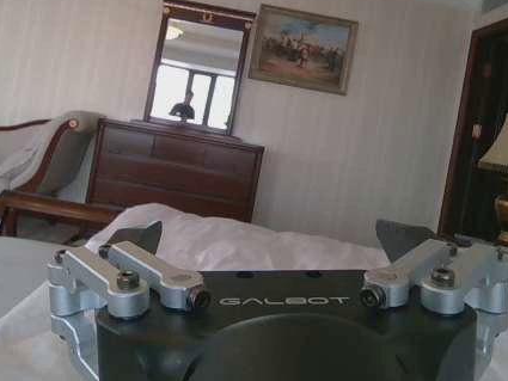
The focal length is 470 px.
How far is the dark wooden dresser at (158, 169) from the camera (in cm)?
310.1
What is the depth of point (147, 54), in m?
3.557
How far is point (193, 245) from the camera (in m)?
1.330
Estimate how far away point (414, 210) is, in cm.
367.4
